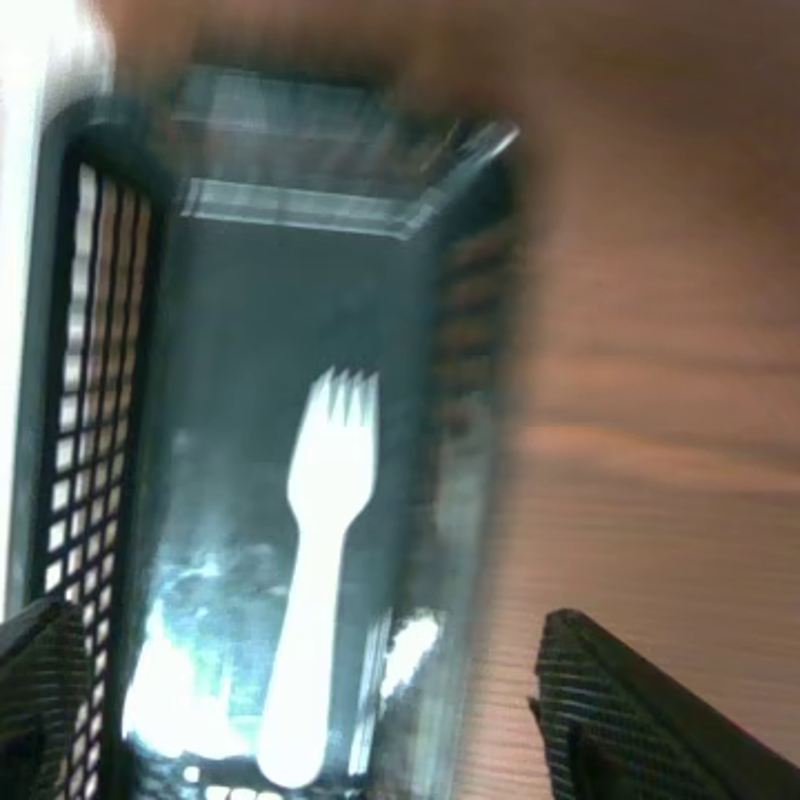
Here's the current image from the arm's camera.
Input: If the black container located at column 276, row 232 were pushed a little toward the right edge of the frame, would it get farther from the centre?
Output: no
Input: If the centre marker had to be moved to sit on the black container located at column 276, row 232, should the marker go left or right?
Output: left
